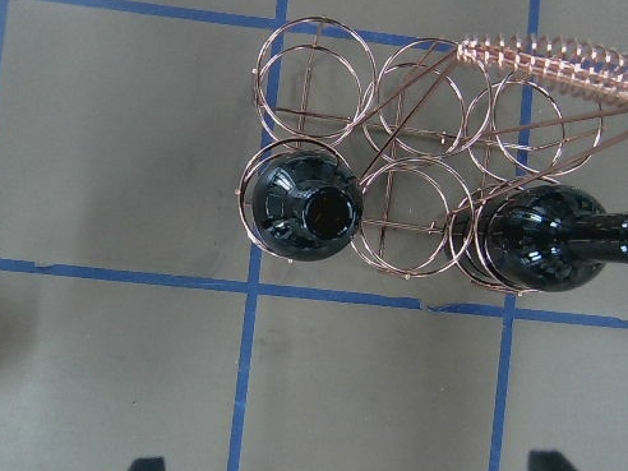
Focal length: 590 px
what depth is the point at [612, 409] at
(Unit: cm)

56.2

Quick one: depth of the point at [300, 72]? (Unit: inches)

21.4

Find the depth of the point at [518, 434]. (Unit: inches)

21.7

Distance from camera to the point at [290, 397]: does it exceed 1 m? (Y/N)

N

